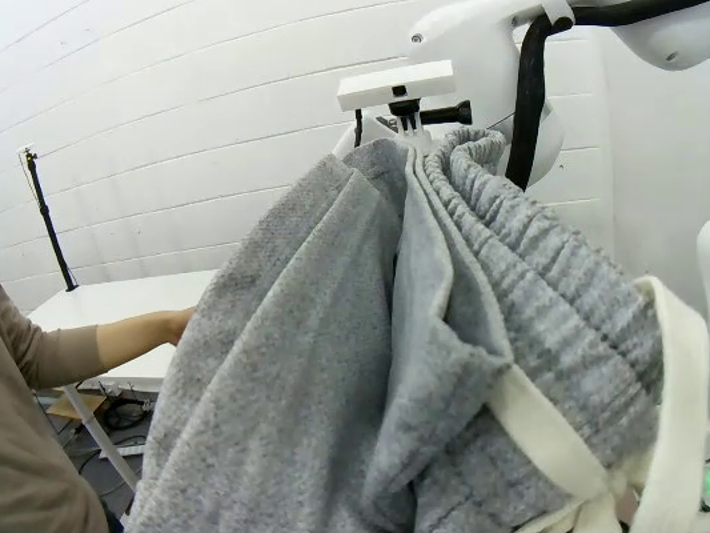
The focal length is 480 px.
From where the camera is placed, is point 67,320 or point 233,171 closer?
point 67,320

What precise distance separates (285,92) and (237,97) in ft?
0.600

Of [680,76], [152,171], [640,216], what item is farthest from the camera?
[152,171]

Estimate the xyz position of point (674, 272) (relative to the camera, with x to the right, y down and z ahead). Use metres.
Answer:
(1.247, 0.014, 1.595)

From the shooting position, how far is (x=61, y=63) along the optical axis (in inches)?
65.58

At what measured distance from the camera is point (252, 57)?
1.595m

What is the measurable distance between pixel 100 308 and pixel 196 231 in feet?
1.932

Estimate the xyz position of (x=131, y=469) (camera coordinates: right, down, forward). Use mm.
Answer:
(-1000, 885, 1841)

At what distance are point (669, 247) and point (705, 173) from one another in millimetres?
320

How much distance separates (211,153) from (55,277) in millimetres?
1115

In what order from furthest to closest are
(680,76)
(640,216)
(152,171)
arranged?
(152,171) > (640,216) > (680,76)

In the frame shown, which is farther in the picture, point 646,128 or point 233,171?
point 233,171

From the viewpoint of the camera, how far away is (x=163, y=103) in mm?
1687

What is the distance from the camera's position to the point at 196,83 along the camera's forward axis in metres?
1.646

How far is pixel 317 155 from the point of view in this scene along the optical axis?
1.676m

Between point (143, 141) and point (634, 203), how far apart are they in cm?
188.5

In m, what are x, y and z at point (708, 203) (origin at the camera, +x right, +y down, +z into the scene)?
(1.328, -0.253, 1.465)

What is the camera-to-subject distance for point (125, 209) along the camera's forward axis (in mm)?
1879

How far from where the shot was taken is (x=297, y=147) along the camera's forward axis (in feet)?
5.513

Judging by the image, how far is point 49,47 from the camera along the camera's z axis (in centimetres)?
164.1

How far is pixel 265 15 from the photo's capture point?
1.536 metres

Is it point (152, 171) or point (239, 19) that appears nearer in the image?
point (239, 19)

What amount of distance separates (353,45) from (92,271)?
5.014 ft
